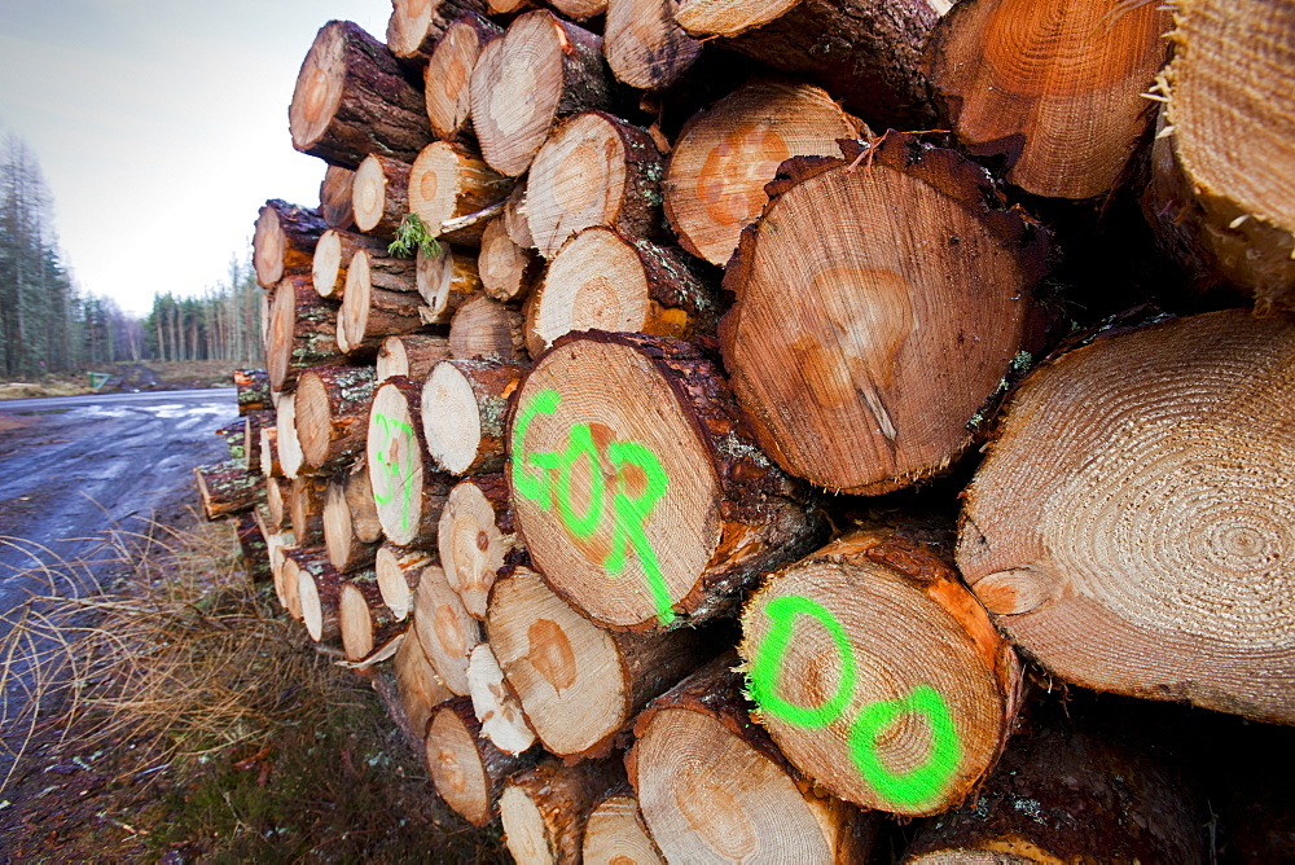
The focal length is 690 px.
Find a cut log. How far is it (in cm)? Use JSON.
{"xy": [877, 314], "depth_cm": 70.3}
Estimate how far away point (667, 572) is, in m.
0.83
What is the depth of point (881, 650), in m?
0.71
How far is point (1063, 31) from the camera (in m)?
0.75
